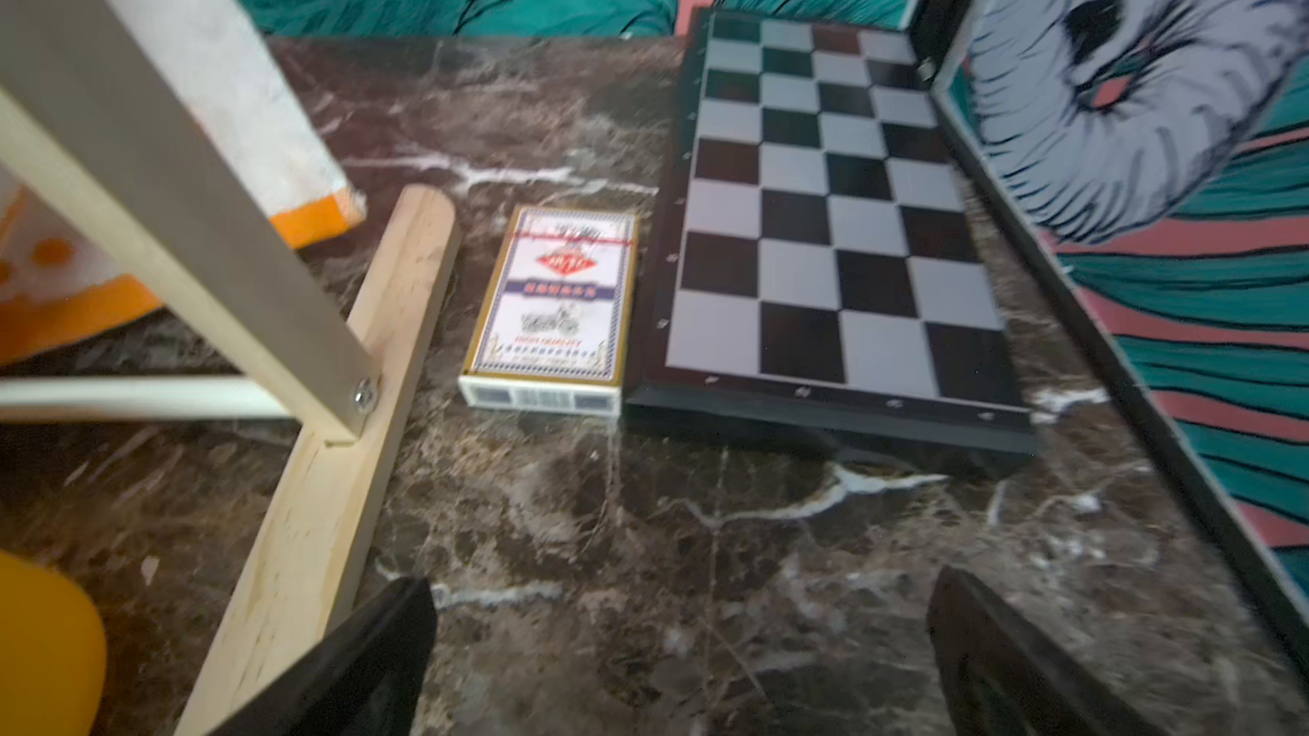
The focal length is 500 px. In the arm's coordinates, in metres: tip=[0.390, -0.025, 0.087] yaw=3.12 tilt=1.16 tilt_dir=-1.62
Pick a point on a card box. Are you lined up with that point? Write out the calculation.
Card box: pixel (554, 307)
Spot straight below the gripper: (660, 659)
Offset right in the image ≈ -0.046 m
Offset up in the image ≈ 0.106 m
Image right, in the arm's axes = (cos(yaw), sin(yaw)) = (cos(3.12), sin(3.12)) = (-1.000, 0.022)
Image up, in the arm's axes = (-sin(yaw), cos(yaw)) = (-0.022, -1.000)
Move = offset right · image right + offset up · image up = -0.046 · (-1.000, 0.022) + 0.106 · (-0.022, -1.000) = (0.044, -0.107) m
New position = tip + move = (0.390, -0.025) + (0.044, -0.107) = (0.434, -0.132) m
Length of the move = √(0.044² + (-0.107)²) = 0.116 m
Lined up (within 0.02 m)? 0.116 ≥ 0.02, so no
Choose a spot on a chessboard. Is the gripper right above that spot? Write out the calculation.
Chessboard: pixel (832, 219)
Spot straight below the gripper: (660, 659)
Offset right in the image ≈ 0.071 m
Offset up in the image ≈ 0.152 m
Image right, in the arm's axes = (cos(yaw), sin(yaw)) = (cos(3.12), sin(3.12)) = (-1.000, 0.022)
Image up, in the arm's axes = (-sin(yaw), cos(yaw)) = (-0.022, -1.000)
Move = offset right · image right + offset up · image up = 0.071 · (-1.000, 0.022) + 0.152 · (-0.022, -1.000) = (-0.074, -0.150) m
New position = tip + move = (0.390, -0.025) + (-0.074, -0.150) = (0.316, -0.175) m
Length of the move = √((-0.074)² + (-0.150)²) = 0.167 m
Lined up (within 0.02 m)? 0.167 ≥ 0.02, so no
